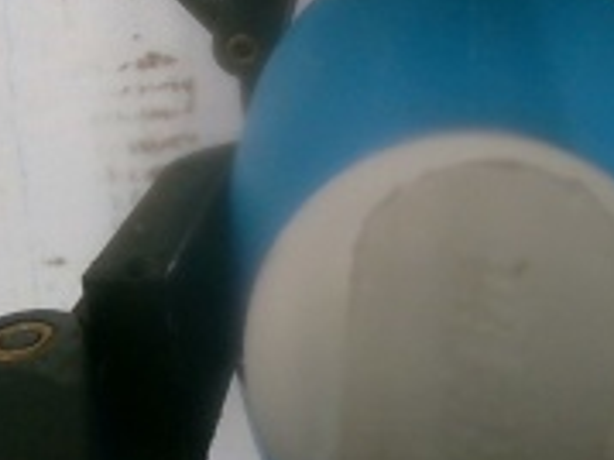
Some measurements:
pixel (145, 341)–pixel (66, 217) distance (centimeters)	25.7
pixel (375, 255)–pixel (22, 101) distance (centimeters)	28.2
pixel (183, 104)–pixel (128, 382) distance (centimeters)	23.5
pixel (128, 382) distance from viewpoint (centimeters)	8.0
depth of pixel (145, 341) (centimeters)	7.8
